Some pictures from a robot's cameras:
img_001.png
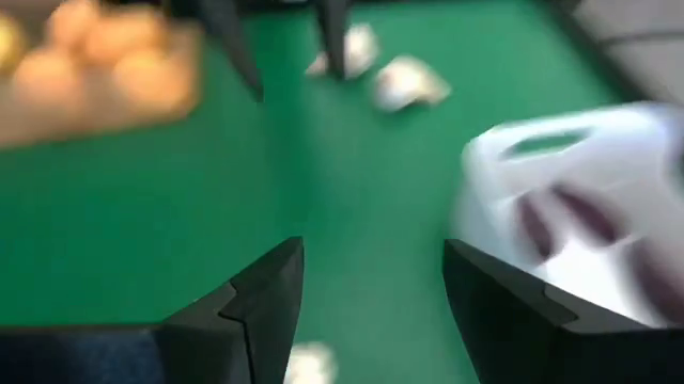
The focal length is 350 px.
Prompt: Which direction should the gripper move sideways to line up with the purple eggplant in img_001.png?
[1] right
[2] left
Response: 1

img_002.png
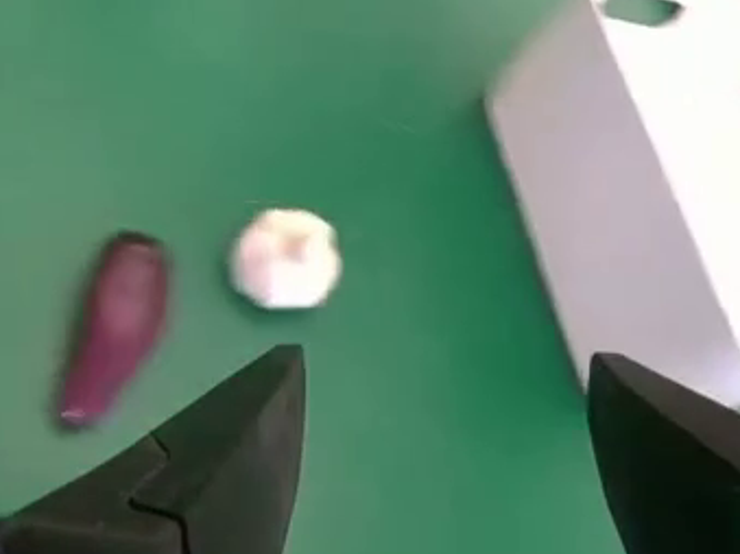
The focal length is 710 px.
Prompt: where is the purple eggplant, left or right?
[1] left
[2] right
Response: 1

